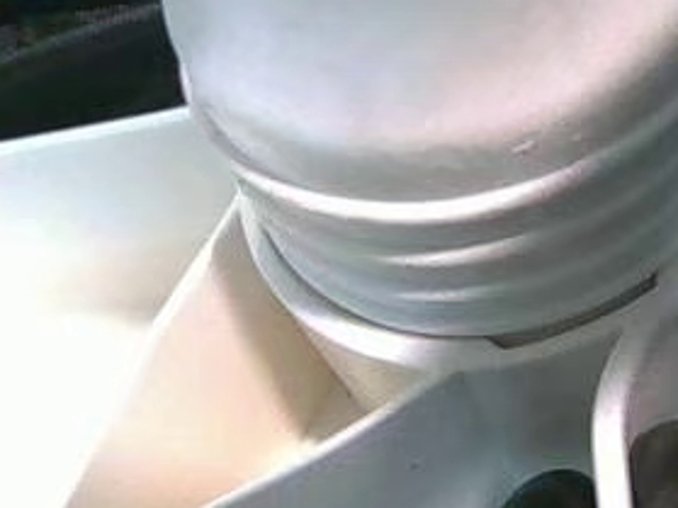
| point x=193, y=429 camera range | 5.6 in |
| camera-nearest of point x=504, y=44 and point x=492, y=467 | point x=504, y=44 |
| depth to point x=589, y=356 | 3.7 in |
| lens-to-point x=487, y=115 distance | 2.9 in |
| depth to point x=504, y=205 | 3.0 in |
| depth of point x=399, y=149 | 3.0 in |
